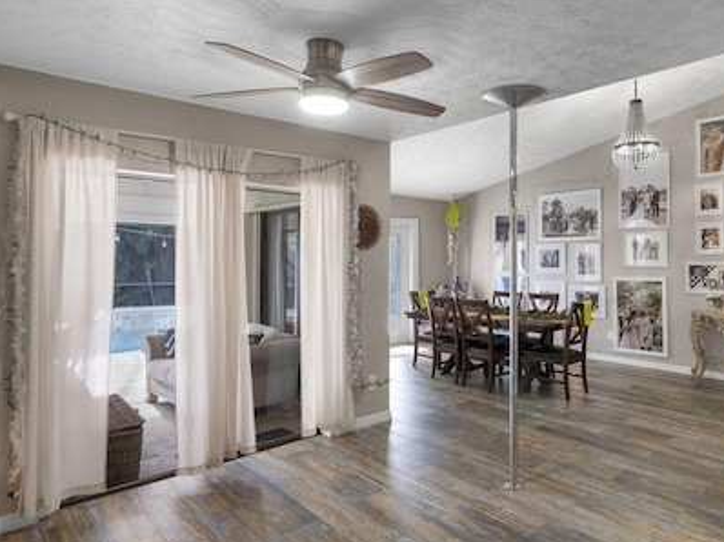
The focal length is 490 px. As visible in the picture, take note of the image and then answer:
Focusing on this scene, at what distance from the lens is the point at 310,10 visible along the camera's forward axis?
6.92 feet

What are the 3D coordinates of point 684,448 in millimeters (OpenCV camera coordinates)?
(2425, 1325, 3340)

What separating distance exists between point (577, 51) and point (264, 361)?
3349 mm

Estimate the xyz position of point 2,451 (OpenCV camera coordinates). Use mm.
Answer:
(-1866, 958, 2913)

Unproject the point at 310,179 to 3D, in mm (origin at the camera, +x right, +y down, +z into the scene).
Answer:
(-368, -729, 3913)

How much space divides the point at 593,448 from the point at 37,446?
11.6ft

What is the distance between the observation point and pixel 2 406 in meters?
2.91

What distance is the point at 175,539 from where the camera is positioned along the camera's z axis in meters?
2.68

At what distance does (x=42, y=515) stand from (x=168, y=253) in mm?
1690

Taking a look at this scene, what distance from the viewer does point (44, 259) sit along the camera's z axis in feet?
9.60

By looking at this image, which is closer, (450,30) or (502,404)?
(450,30)

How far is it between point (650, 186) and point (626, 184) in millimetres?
314

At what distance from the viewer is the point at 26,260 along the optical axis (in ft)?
9.48

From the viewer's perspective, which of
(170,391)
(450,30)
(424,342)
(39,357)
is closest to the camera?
(450,30)

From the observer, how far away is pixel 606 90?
4784 millimetres

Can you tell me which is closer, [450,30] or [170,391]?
[450,30]

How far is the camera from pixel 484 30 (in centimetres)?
219

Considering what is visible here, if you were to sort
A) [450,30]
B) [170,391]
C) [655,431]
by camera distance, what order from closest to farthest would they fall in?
[450,30] → [655,431] → [170,391]

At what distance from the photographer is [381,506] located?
2.84 m

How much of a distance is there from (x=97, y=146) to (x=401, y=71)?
1.98 metres

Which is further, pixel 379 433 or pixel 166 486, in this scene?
pixel 379 433

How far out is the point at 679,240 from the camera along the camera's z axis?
5483mm

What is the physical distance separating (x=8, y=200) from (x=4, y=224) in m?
0.13
